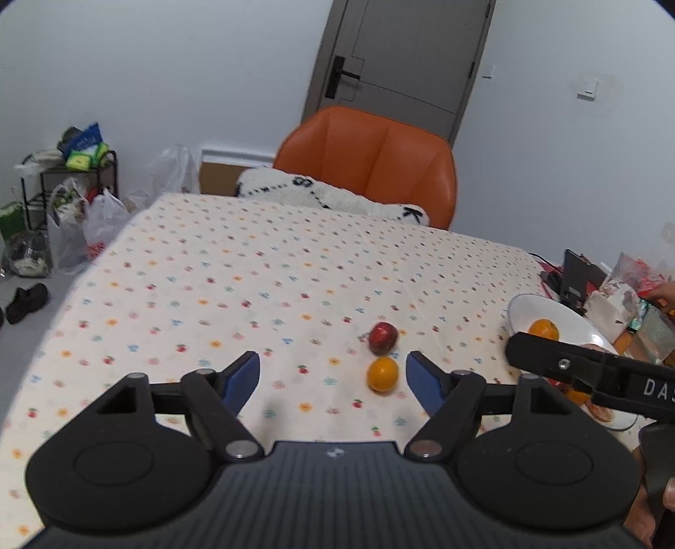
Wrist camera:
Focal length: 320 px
Input: From where the camera stands, is the white cushion located at (333, 196) or the plate located at (522, 304) closer?
Output: the plate
Input: What is the true 3D distance from the flowered tablecloth located at (262, 278) to the white cushion located at (333, 196)? Roughly is fine. Don't use digits.
Output: forty-nine centimetres
Input: Teleop here, how wide is the dark red fruit located at (382, 336) so I can set the jaws? Roughly is fine. Don't use digits.
Output: two centimetres
Input: Depth check: which is nearer the camera, the small orange fruit located at (382, 373) or the flowered tablecloth located at (262, 278)?
Output: the small orange fruit
Input: The dark red fruit located at (382, 336) or the orange chair located at (371, 164), farther from camera?
Output: the orange chair
